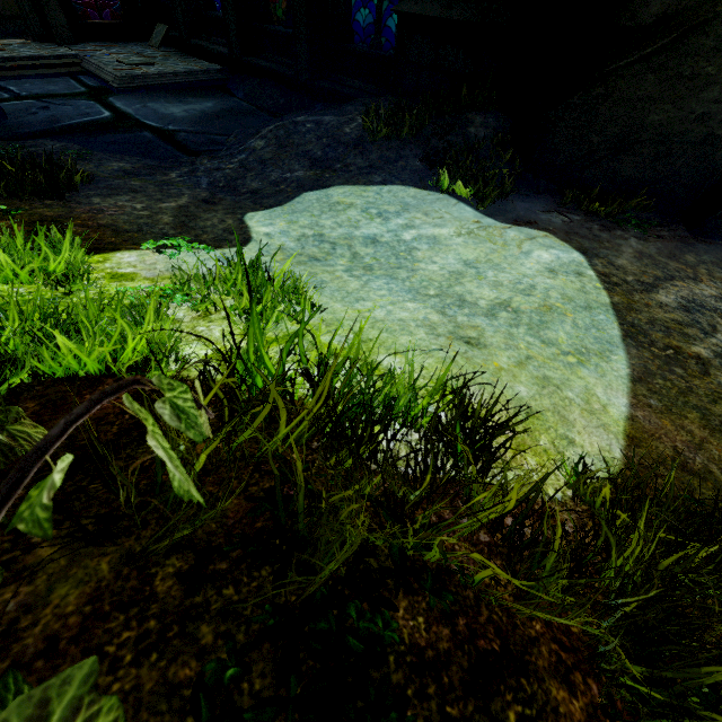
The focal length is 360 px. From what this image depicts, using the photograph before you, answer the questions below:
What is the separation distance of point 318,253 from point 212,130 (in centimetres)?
608

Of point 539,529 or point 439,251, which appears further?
point 439,251

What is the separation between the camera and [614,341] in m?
2.94

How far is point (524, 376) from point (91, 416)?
7.75 ft

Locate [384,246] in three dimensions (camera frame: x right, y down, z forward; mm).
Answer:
(280, -1385, 4367)

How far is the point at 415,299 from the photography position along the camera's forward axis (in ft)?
10.9

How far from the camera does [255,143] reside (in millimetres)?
6621

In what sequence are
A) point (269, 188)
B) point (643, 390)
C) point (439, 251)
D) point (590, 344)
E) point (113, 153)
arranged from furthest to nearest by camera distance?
point (113, 153), point (269, 188), point (439, 251), point (590, 344), point (643, 390)

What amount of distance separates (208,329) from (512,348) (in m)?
2.16

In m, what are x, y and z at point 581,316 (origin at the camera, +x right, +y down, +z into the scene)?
(1.94, -0.39, 3.18)

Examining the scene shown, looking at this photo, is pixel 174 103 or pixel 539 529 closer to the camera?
pixel 539 529

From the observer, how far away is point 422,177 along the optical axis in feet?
18.7

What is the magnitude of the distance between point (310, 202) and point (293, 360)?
3.72 m

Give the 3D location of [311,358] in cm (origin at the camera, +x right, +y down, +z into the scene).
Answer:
(-24, -1, 173)

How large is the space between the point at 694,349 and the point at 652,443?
1.55 meters

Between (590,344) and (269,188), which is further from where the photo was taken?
(269,188)

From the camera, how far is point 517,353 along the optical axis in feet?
8.56

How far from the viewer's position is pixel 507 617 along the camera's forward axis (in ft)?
3.29

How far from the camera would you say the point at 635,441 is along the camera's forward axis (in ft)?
6.81

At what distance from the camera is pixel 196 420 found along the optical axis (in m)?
0.51

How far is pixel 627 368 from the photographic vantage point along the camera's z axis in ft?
8.68

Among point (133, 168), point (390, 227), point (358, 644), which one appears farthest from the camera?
point (133, 168)

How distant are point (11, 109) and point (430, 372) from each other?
11.5m
